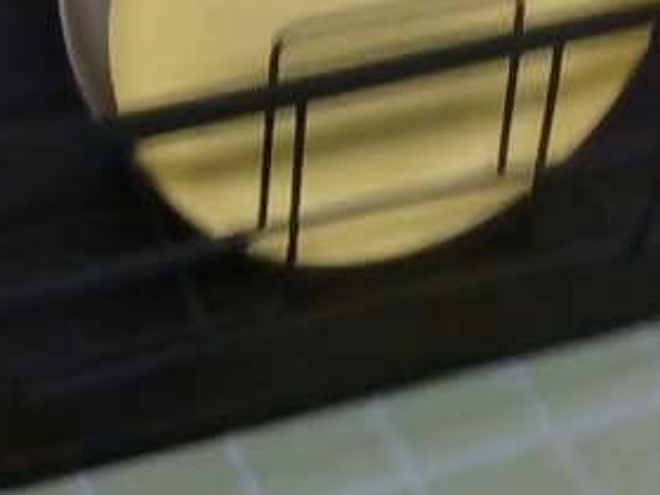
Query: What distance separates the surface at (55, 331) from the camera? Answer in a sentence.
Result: It's about 49.2 cm away.
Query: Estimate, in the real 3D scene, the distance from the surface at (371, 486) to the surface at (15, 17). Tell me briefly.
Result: Estimated: 29.7 cm.
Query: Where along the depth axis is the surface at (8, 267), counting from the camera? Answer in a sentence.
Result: Its depth is about 51.8 cm.
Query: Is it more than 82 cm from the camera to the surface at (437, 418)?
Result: no
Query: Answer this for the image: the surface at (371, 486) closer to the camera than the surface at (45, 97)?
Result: yes
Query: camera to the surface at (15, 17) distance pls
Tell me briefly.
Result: Looks like 64.5 cm.
